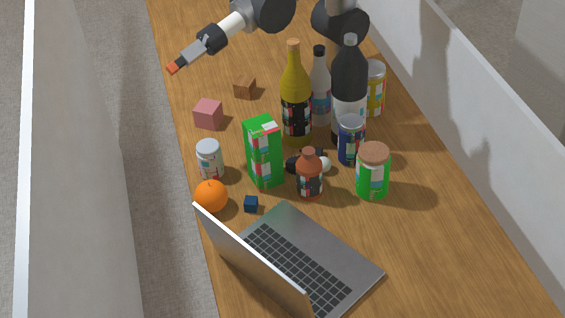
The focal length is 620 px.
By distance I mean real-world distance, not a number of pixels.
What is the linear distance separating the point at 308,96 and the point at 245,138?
0.632 ft

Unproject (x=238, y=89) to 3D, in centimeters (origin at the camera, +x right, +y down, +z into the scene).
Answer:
(-12.4, -19.5, 174.7)

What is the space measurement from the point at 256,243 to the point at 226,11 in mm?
1011

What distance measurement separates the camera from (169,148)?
2.79m

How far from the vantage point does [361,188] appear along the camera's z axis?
145.0 centimetres

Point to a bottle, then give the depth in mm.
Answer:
[320, 88], 1578 mm

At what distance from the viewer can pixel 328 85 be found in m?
1.58

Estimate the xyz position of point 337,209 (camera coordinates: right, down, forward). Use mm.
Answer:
(129, 117, 1457)

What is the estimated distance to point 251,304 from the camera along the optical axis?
1.28 metres

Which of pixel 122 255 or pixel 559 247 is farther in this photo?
pixel 122 255

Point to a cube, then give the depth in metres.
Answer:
[208, 114], 1.639 metres

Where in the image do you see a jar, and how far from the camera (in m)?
(372, 170), 1.393 m

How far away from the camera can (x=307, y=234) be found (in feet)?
4.57

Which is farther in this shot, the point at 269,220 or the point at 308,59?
the point at 308,59

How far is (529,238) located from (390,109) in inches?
19.10

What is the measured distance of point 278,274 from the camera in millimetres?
1102

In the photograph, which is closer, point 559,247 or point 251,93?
point 559,247

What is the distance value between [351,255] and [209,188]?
13.95 inches

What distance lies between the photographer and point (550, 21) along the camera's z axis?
2261 mm

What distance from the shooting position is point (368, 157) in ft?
4.56
